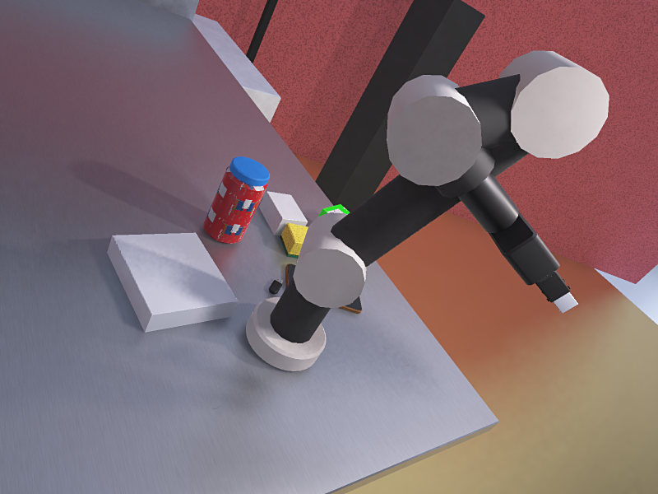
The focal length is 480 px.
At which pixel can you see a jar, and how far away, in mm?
(236, 200), 780 mm

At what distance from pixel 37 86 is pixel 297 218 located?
1.883 ft

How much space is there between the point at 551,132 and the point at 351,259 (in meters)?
0.25

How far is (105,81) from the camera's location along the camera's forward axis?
1.09 meters

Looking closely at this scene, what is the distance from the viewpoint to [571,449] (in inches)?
89.72

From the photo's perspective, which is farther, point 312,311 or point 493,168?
point 312,311

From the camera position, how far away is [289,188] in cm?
110.9

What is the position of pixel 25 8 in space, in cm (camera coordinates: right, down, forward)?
(-75.1, -58.9, 118.2)

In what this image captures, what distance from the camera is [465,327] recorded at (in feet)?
8.82

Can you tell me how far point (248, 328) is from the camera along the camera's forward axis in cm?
68.5

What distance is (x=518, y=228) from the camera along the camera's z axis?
20.95 inches

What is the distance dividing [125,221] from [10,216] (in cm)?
15.4

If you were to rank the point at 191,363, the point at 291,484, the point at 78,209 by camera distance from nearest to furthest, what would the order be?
the point at 291,484
the point at 191,363
the point at 78,209

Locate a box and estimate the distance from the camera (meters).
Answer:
[170,280], 0.657 meters

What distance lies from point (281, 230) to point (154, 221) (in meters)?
0.24

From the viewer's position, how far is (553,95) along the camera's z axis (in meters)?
0.46

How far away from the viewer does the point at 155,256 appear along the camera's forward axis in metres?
0.68

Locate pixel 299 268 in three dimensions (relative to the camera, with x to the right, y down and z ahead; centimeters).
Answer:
(-3.6, 2.7, 59.1)

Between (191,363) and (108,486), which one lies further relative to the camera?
(191,363)
